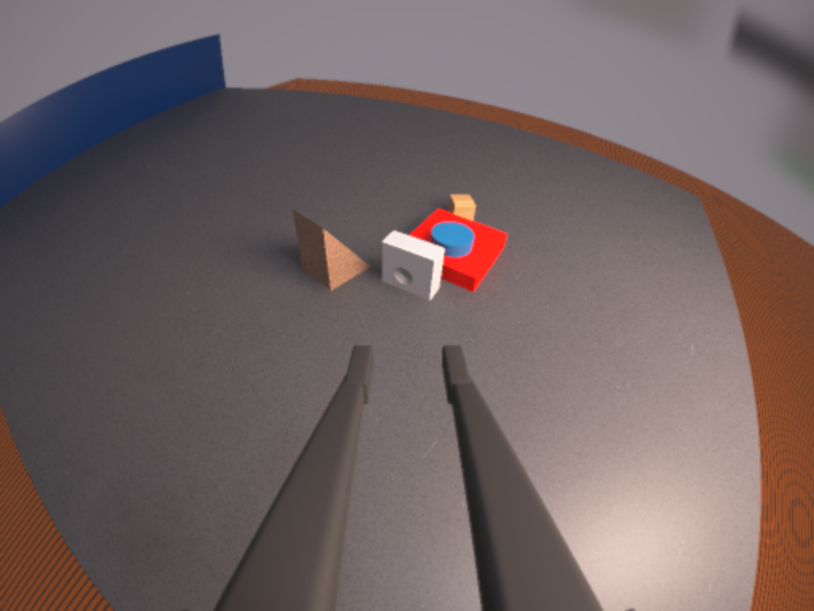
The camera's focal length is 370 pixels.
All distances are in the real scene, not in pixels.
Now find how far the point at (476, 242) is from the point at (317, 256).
19.1 centimetres
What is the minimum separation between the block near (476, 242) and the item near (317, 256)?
3.4 centimetres
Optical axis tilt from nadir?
45°
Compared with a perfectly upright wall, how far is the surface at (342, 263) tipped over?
0°
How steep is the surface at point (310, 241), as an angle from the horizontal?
90°
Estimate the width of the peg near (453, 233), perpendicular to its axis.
5.1 centimetres
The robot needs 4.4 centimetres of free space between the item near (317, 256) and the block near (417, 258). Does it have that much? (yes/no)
no
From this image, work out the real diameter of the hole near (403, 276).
2.2 centimetres
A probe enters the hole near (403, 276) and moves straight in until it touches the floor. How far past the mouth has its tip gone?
1.1 centimetres
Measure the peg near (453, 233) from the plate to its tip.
1.6 centimetres
